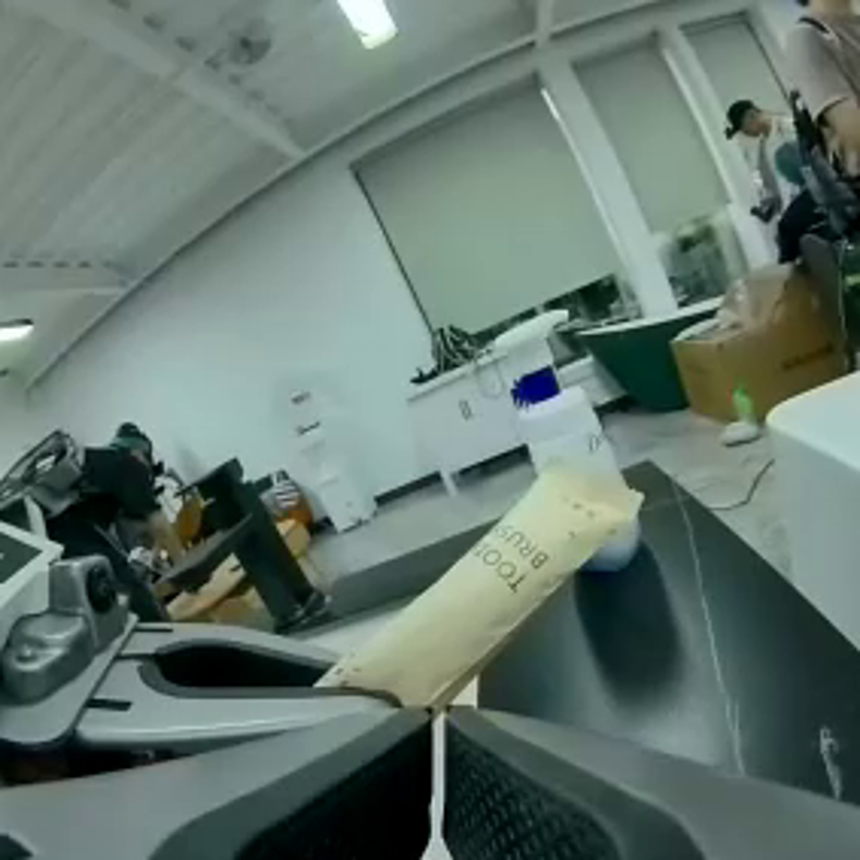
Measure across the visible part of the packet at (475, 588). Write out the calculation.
True span ≈ 3.4 cm
Edges: (452, 563), (514, 630)
Span in the image = √((514 - 452)² + (630 - 563)²) = 91 px
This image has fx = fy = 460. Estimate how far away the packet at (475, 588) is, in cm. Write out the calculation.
Depth = focal length × true span / span in the image = 460 × 3.4 / 91 = 17.2 cm
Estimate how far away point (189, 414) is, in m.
3.777
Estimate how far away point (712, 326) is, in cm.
227.7
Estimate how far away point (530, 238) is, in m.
3.194
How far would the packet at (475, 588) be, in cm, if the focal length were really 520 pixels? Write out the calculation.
Depth = focal length × true span / span in the image = 520 × 3.4 / 91 = 19.4 cm
